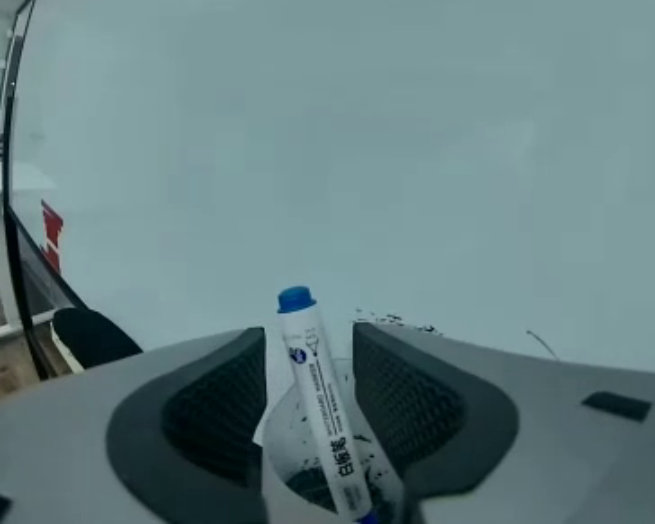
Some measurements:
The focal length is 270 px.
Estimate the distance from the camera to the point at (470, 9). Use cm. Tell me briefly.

7.4 centimetres, roughly.

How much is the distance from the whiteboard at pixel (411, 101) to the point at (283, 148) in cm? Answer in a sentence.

It comes to 6.1 centimetres.

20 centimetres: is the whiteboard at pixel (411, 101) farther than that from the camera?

No

